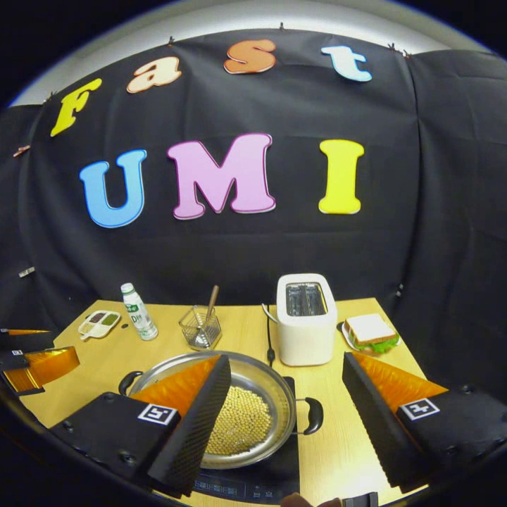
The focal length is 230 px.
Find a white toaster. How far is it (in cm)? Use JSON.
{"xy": [305, 303], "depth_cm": 47.9}
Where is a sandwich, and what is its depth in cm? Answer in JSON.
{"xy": [374, 339], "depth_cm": 47.4}
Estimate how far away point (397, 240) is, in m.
0.88
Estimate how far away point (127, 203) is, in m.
0.70
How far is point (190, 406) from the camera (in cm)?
7.4
